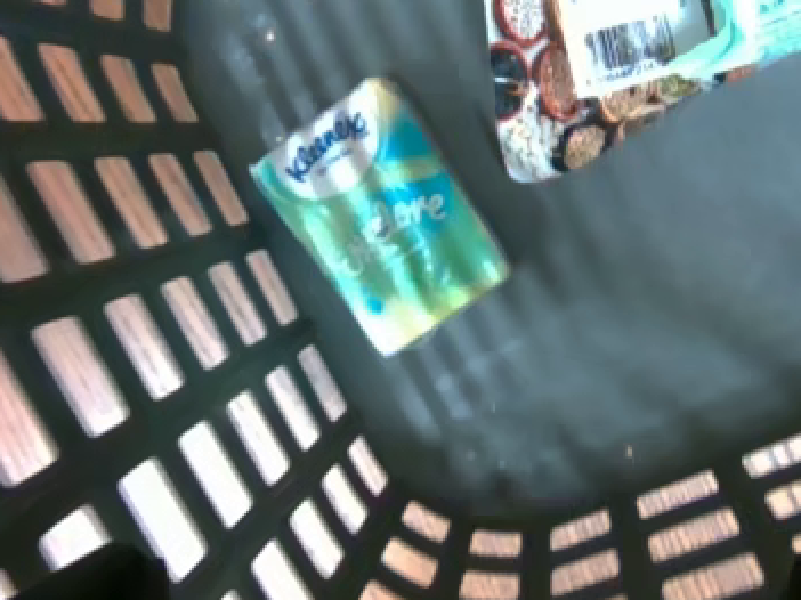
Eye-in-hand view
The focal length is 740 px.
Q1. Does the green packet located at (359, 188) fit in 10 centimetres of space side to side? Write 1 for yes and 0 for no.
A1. 1

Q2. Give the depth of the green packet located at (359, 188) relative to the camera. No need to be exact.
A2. 23 centimetres

